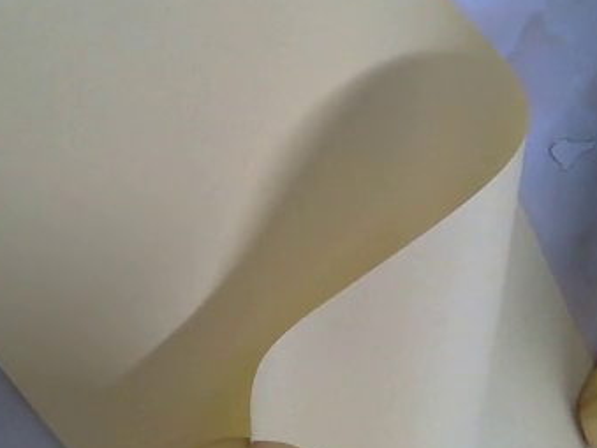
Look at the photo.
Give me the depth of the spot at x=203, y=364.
10.4 centimeters, roughly.

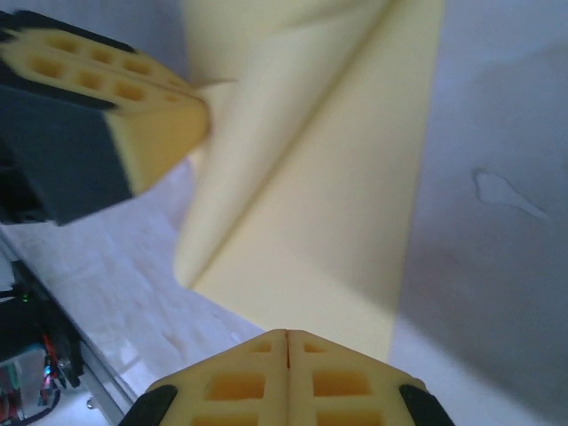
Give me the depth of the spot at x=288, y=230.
12.4 centimeters, roughly.

